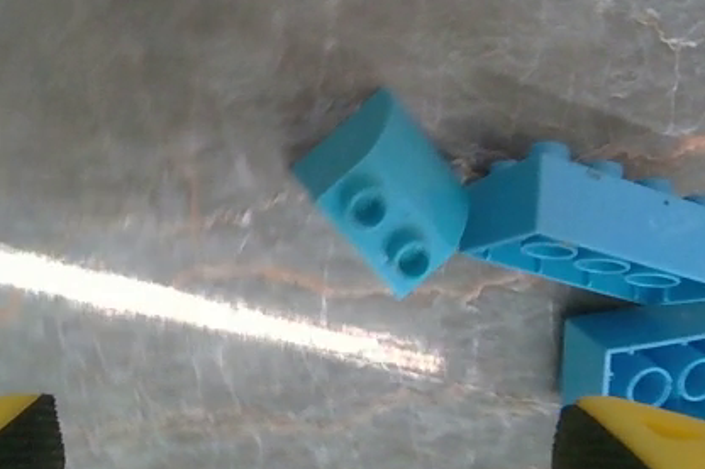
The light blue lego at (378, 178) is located 2.3 inches from the end effector's fingertips.
